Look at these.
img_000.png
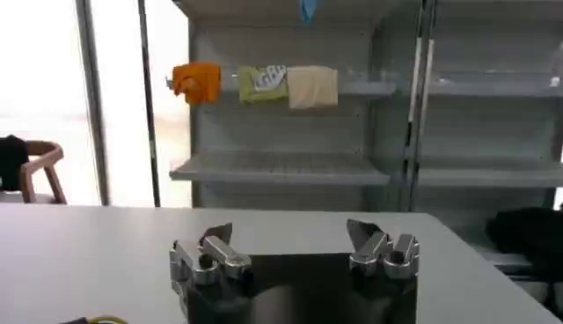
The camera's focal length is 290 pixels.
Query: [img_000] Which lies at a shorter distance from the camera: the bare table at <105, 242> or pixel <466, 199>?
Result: the bare table at <105, 242>
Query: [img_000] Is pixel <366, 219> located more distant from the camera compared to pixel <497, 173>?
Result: no
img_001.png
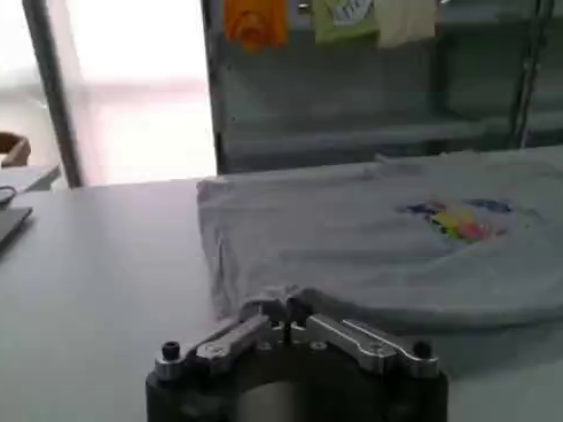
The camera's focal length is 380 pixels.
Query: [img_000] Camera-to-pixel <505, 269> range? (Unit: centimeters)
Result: approximately 119.6 centimeters
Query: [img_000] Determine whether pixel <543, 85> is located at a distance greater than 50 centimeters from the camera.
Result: yes
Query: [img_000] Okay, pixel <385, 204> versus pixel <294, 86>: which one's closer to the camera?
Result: pixel <294, 86>
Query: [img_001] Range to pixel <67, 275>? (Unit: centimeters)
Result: approximately 37.4 centimeters
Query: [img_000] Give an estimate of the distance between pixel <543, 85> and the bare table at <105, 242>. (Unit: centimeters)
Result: approximately 154.9 centimeters
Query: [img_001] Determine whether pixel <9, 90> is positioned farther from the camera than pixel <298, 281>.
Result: yes
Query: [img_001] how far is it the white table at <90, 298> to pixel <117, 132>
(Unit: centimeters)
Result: approximately 153.6 centimeters
